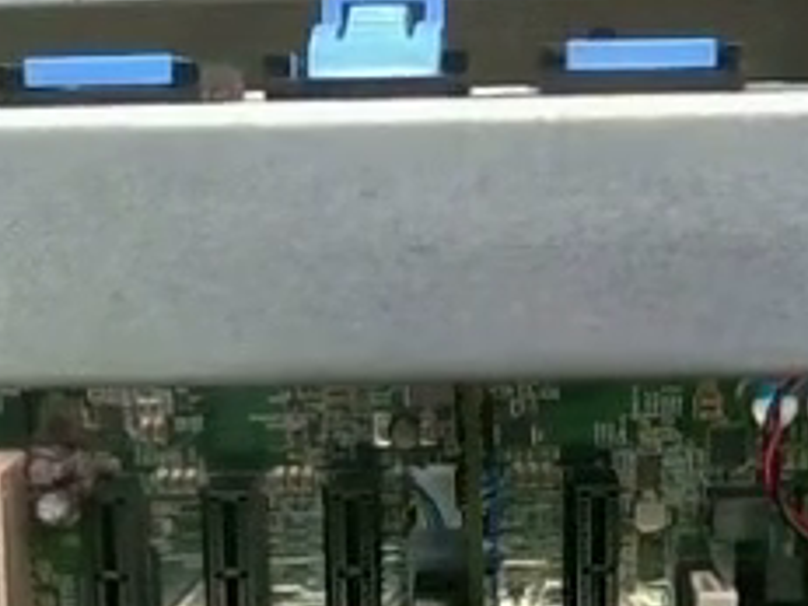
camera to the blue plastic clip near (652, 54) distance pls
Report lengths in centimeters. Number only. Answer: 10.4
